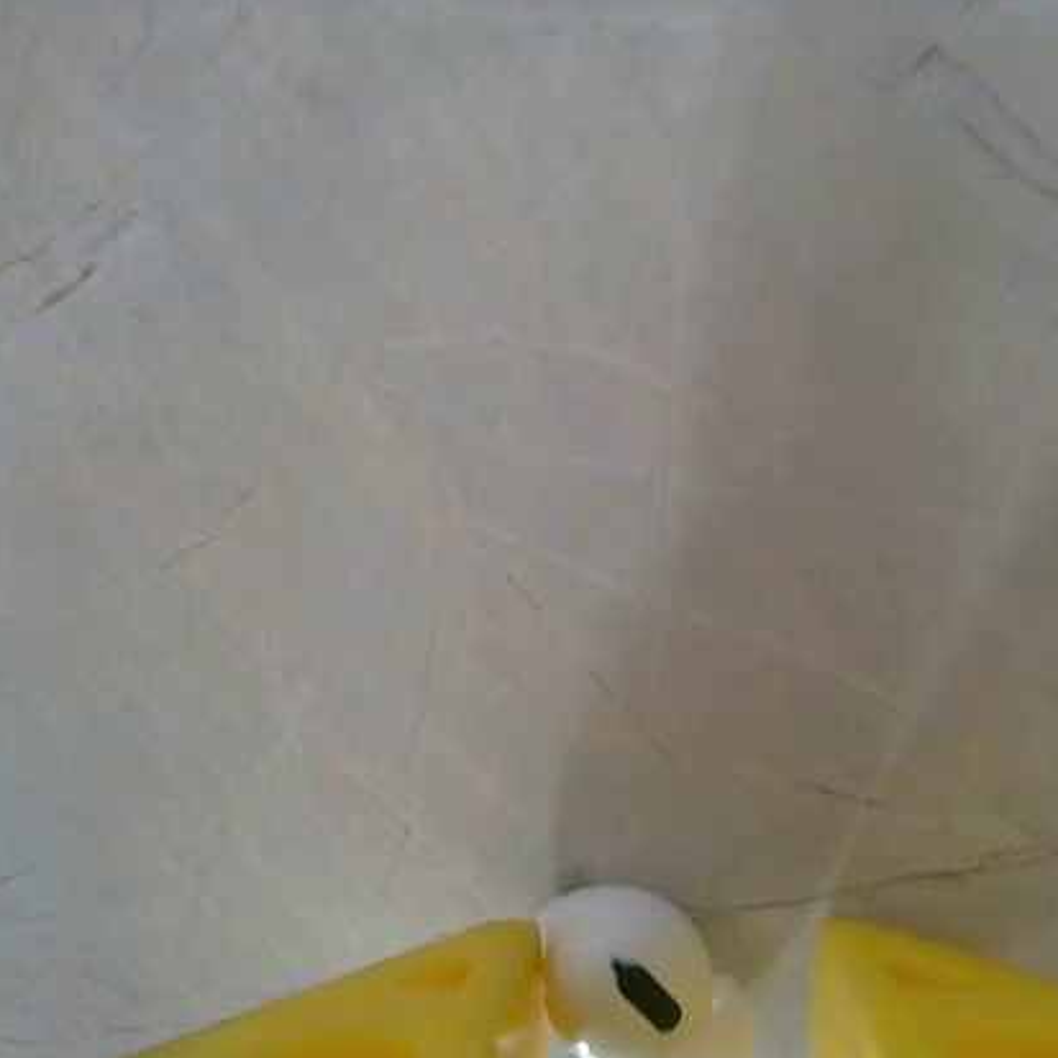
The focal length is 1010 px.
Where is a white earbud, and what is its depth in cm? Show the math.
Pixel: (639, 1000)
Opposite edges: (573, 1046), (708, 953)
Apparent span = √((708 − 573)² + (1046 − 953)²) = 164 px
Real span ≈ 1.5 cm
Depth = focal length × real span / apparent span = 1010 × 1.5 / 164 = 9.2 cm
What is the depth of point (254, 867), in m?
0.116
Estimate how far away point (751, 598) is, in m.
0.083
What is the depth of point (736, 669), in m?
0.085
